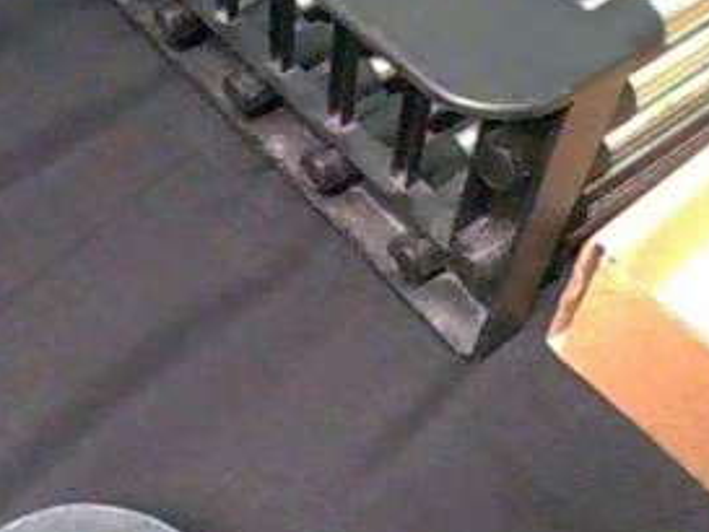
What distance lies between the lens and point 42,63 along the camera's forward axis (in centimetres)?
27.4

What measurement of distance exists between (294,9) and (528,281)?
0.08m

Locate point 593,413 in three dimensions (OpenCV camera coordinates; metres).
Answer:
(0.050, 0.032, 0.223)

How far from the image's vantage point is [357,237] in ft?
0.79

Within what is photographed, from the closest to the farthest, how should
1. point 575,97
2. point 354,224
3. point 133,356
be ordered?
point 575,97 → point 133,356 → point 354,224

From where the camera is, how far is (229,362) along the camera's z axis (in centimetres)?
22.4

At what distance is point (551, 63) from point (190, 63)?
13.6 cm

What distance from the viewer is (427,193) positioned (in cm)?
22.5

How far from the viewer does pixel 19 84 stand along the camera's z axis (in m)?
0.27

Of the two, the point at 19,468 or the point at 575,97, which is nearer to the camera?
the point at 575,97

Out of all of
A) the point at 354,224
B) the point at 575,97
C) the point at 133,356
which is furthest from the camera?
the point at 354,224

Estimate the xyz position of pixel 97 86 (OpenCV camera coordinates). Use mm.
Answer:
(-68, -48, 270)

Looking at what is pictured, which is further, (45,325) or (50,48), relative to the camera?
(50,48)

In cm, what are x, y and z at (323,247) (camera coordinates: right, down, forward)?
(-0.8, -0.4, 24.4)

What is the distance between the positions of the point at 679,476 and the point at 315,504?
0.07 metres

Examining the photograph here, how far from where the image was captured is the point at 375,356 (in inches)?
8.94

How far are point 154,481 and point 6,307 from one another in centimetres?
5.7

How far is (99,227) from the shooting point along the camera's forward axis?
24.4 centimetres

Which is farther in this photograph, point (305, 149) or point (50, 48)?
point (50, 48)

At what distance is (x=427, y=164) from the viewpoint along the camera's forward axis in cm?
23.1

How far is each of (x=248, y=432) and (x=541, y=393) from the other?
63 millimetres

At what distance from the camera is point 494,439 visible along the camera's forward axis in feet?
0.71

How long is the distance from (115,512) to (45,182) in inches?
3.92
